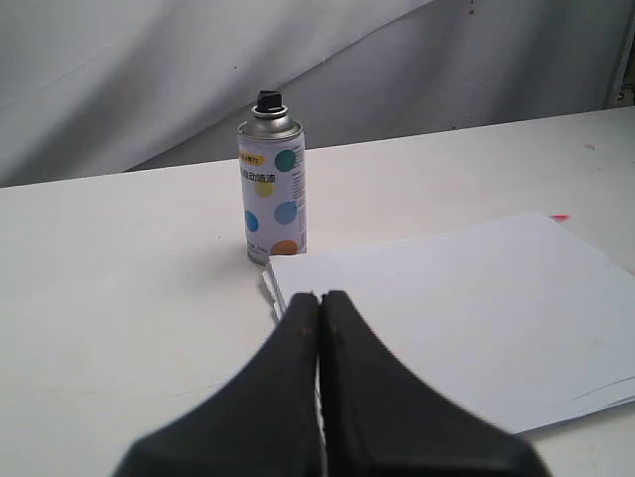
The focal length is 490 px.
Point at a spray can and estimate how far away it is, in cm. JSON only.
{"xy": [270, 138], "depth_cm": 41.1}
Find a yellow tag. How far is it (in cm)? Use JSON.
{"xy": [248, 158], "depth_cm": 42.3}
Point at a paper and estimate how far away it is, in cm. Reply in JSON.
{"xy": [506, 312], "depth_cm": 40.5}
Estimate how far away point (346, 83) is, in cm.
102.3
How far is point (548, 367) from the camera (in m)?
0.355
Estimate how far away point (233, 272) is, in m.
0.468
